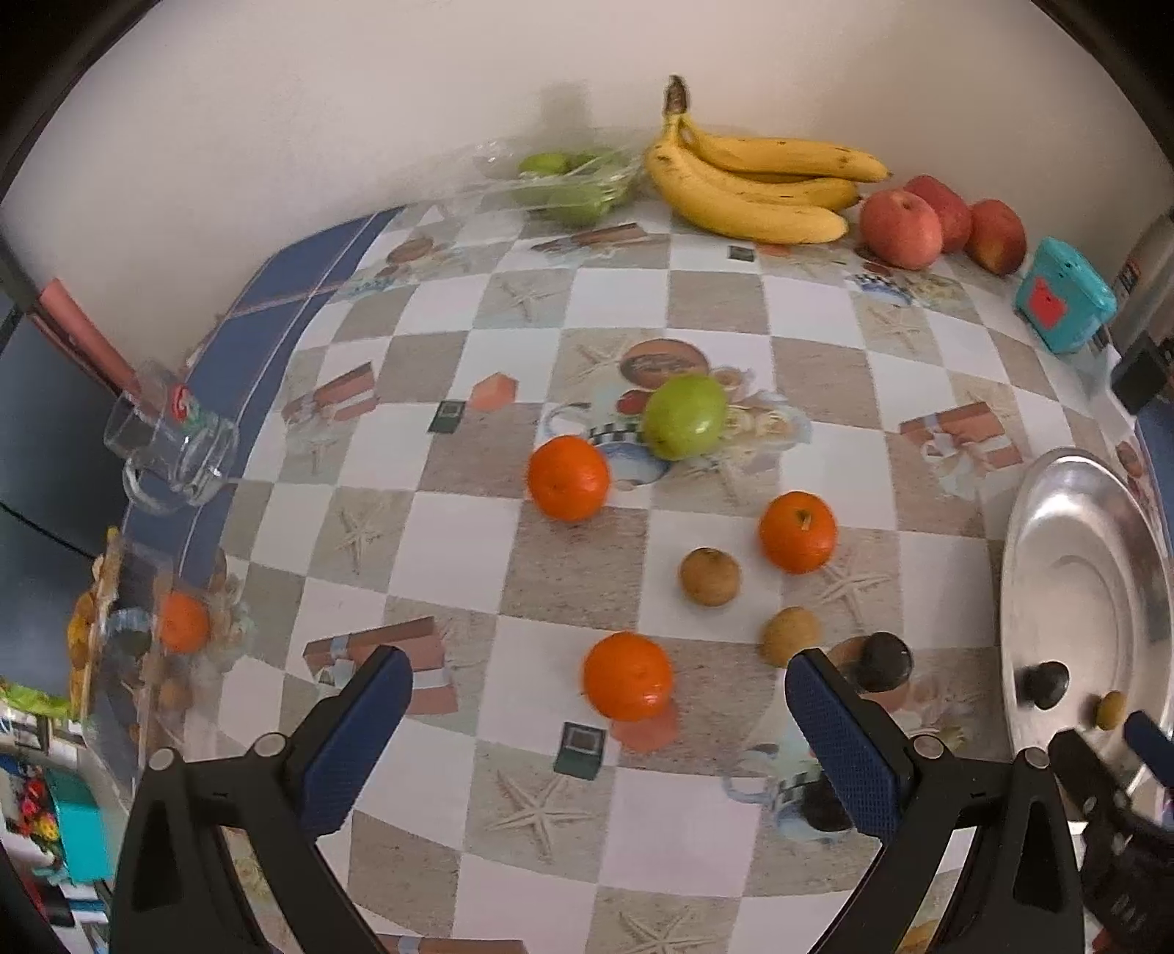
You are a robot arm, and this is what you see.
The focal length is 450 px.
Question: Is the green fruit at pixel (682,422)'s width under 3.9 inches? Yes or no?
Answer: yes

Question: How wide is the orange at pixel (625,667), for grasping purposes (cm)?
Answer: 3.6 centimeters

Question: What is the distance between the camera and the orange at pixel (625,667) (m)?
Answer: 0.167 meters

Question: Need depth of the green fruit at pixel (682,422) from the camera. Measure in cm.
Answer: 20.5 centimeters

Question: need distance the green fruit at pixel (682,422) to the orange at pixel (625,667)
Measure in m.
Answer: 0.113 meters

